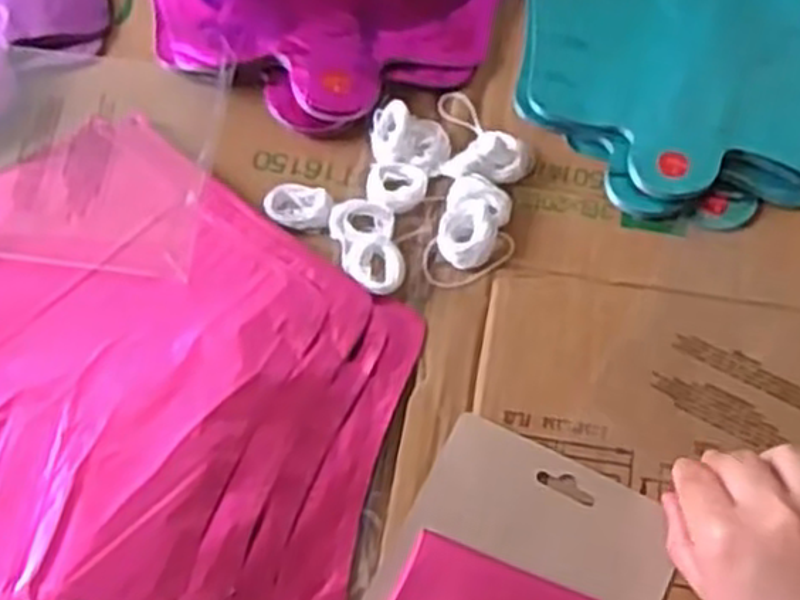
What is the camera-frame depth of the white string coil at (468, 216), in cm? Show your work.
Edge pixels: (489, 180), (451, 266)
Real size across the line of sight: about 4.6 cm
Size in pixels = sqrt((489 - 451)^2 + (266 - 180)^2) = 94 px
Focal length: about 990 px
Distance = focal length * real size / size in pixels = 990 * 4.6 / 94 = 48.4 cm
